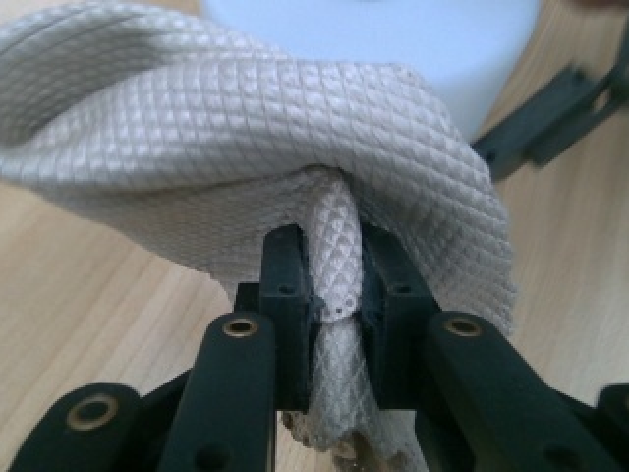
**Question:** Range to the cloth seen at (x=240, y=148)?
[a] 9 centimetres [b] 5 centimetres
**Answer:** a

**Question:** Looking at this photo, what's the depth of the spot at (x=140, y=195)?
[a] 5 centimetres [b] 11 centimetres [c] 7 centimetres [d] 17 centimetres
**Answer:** b

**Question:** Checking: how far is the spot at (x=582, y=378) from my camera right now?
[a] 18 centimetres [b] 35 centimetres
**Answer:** a

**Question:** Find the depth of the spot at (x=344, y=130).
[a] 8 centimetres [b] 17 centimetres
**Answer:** a

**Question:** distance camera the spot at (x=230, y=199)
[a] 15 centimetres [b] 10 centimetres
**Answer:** b

